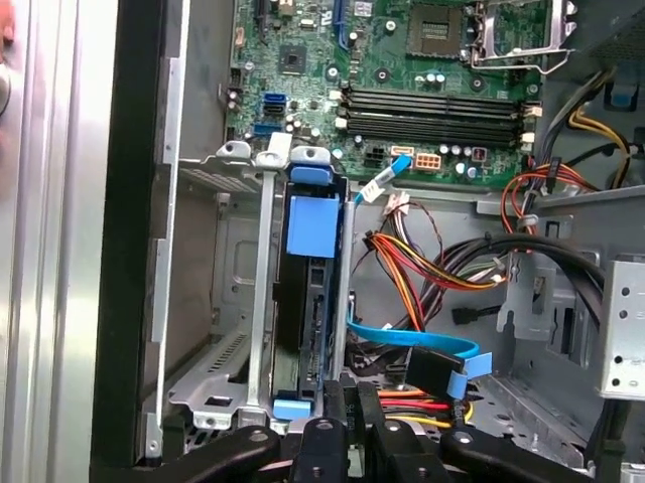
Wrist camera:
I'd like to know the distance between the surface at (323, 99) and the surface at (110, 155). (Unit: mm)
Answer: 194 millimetres.
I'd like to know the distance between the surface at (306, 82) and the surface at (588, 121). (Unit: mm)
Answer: 204 millimetres.
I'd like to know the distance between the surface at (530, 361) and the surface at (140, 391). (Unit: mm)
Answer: 271 millimetres.
